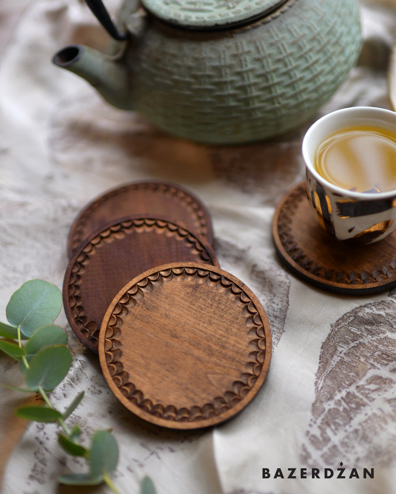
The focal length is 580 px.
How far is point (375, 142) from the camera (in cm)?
35.5
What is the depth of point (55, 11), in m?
0.541
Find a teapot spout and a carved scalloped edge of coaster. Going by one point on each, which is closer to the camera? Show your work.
Teapot spout: at (98, 73), depth: about 40.0 cm
Carved scalloped edge of coaster: at (218, 403), depth: about 32.3 cm
Compare the depths: 32.3 < 40.0
Closer: carved scalloped edge of coaster
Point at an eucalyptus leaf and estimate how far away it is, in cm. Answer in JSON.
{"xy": [33, 305], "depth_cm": 34.8}
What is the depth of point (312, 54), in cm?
38.2
